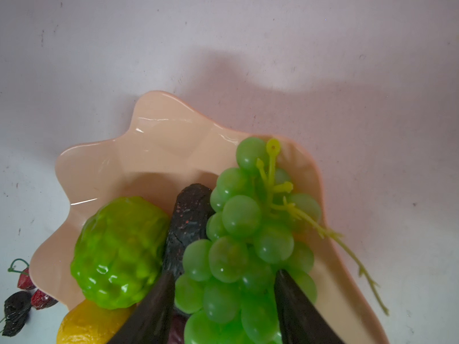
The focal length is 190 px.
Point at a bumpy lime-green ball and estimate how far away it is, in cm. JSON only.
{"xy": [116, 263], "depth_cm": 12.6}
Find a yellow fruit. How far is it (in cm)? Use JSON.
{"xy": [91, 324], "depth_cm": 13.9}
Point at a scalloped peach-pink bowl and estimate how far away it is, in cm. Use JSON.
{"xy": [175, 149], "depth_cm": 15.9}
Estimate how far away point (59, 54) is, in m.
0.253
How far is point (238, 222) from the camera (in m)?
0.086
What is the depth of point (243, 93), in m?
0.173
